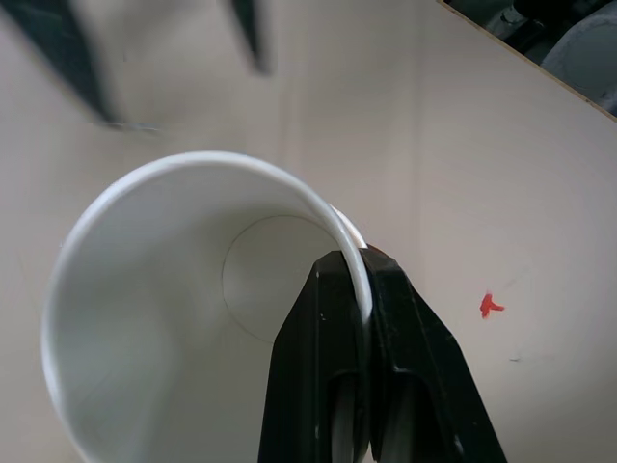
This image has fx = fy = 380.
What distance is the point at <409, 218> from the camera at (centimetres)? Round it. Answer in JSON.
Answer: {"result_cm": 23}
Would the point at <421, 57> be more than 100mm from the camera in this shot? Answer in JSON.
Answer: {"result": true}
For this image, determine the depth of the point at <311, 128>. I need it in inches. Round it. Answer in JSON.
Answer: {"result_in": 10}
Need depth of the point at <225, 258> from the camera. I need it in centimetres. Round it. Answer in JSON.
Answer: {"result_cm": 15}
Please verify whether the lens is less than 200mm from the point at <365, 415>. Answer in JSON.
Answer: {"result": true}
